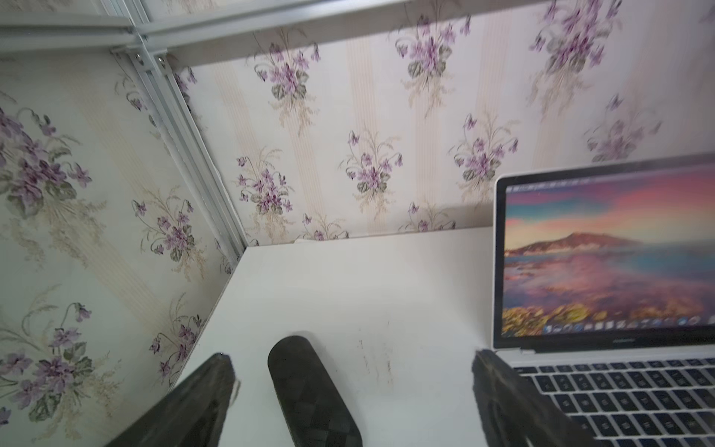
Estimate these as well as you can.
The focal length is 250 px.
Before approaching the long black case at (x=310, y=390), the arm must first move 0.05m left and 0.20m down.
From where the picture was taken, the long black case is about 0.28m away.
